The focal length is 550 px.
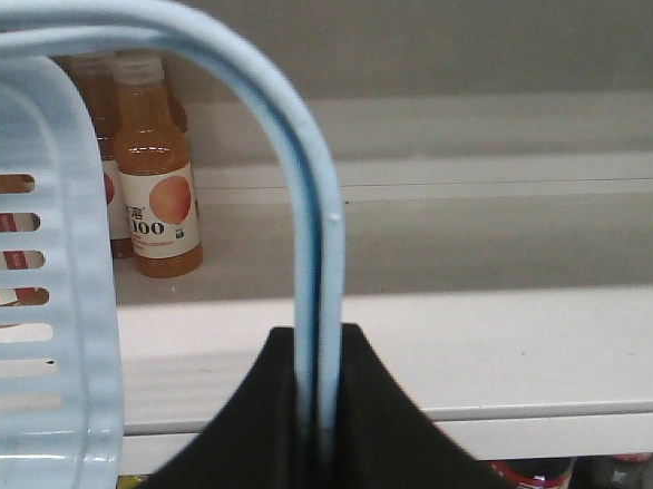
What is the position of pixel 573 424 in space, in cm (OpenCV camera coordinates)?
(16.5, 12.1, 38.0)

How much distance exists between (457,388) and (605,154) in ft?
1.46

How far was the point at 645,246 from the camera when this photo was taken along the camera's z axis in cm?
57.8

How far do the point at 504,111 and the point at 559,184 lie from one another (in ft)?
0.39

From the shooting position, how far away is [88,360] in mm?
213

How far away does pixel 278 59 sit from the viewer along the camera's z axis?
61.5 centimetres

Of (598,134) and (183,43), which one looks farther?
(598,134)

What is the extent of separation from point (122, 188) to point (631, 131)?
596mm

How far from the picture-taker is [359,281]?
0.52 metres

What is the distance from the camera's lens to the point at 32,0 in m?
0.09

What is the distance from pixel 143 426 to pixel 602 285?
1.336 ft

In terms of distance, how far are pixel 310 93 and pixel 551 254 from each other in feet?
1.04

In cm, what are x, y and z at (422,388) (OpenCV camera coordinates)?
(6.9, 10.3, 40.1)

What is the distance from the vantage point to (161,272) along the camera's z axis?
54.3 centimetres

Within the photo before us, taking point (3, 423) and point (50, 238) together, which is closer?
point (50, 238)

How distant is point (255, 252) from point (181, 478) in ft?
1.72

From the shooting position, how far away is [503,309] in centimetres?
48.1

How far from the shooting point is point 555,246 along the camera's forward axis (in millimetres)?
580

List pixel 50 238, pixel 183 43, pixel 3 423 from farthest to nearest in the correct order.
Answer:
pixel 3 423
pixel 50 238
pixel 183 43

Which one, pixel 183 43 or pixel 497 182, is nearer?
pixel 183 43

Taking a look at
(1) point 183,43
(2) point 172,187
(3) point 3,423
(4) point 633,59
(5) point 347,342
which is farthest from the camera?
(4) point 633,59

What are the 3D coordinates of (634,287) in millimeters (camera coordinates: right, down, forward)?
(277, 39, 508)

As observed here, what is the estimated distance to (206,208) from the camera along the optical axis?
68.1 centimetres
